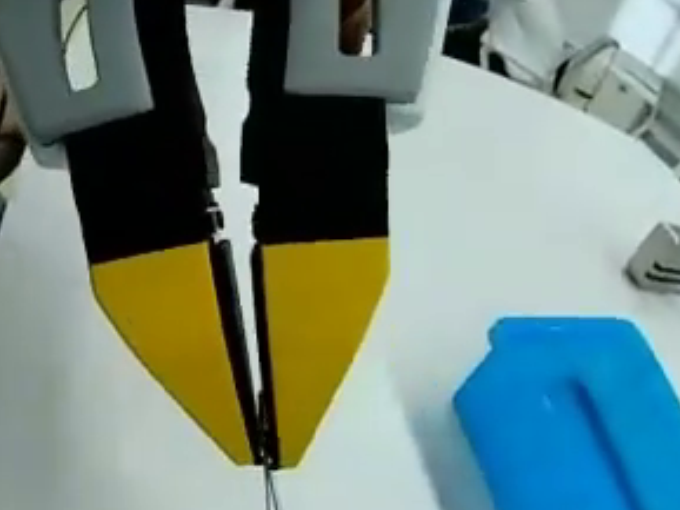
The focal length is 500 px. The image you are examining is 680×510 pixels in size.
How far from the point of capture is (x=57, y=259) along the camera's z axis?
0.220 m

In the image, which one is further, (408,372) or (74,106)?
(408,372)

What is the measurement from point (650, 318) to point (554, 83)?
180.9 centimetres

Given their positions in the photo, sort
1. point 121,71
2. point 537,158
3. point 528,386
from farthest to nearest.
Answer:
1. point 537,158
2. point 528,386
3. point 121,71

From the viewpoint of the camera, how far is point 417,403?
0.748 feet

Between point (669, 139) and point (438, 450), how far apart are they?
2.719 m

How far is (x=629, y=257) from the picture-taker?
45.6 cm

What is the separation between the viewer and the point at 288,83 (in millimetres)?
75

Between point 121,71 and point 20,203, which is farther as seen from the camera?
point 20,203

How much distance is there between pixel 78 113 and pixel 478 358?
0.787 feet

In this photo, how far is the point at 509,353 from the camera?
19.2 cm

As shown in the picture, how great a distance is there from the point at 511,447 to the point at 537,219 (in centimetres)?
28.3

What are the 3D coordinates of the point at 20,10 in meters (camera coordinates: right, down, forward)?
(-0.052, -0.046, 0.066)

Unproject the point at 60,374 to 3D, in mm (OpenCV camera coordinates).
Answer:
(-115, 46, 177)

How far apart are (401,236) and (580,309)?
150 millimetres

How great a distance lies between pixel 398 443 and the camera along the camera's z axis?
20.7 centimetres

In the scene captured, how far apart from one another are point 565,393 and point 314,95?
0.253 meters

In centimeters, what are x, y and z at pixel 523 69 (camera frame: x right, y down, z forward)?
(76.0, -79.4, 187.2)

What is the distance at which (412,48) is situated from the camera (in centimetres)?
7.7

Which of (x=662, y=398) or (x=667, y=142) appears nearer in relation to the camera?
(x=662, y=398)

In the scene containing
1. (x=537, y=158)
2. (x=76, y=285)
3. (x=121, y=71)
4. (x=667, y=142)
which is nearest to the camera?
(x=121, y=71)

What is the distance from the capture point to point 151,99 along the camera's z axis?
7.5 centimetres

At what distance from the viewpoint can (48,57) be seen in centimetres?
7.0
